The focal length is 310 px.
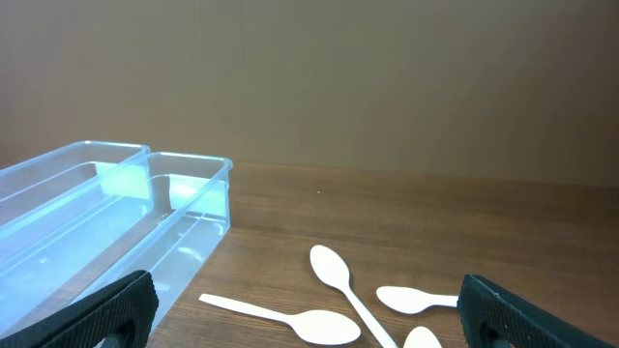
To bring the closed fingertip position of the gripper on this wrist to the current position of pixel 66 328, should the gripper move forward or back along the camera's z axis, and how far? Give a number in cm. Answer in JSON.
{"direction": "back", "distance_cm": 3.3}

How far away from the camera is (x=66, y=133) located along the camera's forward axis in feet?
2.288

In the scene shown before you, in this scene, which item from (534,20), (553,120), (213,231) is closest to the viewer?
(213,231)

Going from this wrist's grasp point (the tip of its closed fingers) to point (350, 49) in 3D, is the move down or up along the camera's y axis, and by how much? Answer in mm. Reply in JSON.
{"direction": "up", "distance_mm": 241}

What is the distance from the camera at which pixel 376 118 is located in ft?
1.858

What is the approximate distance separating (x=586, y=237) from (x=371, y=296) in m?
0.328

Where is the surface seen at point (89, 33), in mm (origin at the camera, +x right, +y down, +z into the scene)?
(-412, -265, 589)

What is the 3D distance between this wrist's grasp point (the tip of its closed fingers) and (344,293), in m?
0.259

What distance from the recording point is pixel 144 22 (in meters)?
0.562

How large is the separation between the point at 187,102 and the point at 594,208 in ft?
2.390

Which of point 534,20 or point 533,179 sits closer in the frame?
point 534,20

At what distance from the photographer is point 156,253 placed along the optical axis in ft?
0.964

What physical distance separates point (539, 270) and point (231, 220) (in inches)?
15.71

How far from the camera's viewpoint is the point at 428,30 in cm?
49.2

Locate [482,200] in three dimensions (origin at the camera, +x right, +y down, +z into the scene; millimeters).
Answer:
(288, 46, 512)

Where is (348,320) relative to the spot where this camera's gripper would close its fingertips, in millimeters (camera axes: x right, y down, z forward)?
(40, 105, 201)

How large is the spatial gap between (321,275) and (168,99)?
473mm

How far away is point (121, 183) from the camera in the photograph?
18.09 inches

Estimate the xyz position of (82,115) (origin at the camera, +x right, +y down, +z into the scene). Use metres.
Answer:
(-0.483, -0.124, 0.671)

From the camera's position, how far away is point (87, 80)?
2.080ft

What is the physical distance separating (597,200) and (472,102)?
25.8cm

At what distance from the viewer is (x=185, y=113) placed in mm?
628

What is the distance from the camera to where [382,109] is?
55.8 cm

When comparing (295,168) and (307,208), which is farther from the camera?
(295,168)

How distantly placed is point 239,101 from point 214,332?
419 mm

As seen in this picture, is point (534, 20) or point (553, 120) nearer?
point (534, 20)

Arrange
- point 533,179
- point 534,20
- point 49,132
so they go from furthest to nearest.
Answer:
point 49,132
point 533,179
point 534,20
